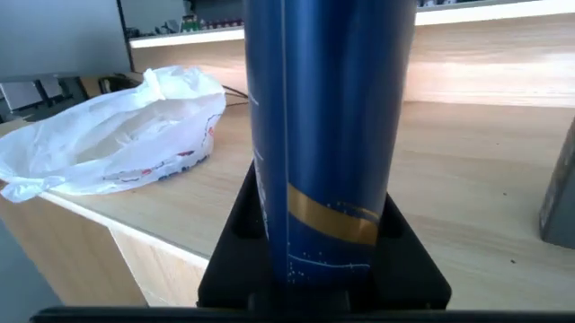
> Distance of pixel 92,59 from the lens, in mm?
roughly 744 millimetres
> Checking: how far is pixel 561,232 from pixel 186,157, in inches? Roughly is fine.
roughly 15 inches
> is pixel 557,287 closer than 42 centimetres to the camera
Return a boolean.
true
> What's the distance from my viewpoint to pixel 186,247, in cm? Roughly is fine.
roughly 25 centimetres
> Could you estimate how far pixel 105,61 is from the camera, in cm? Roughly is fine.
roughly 74 centimetres
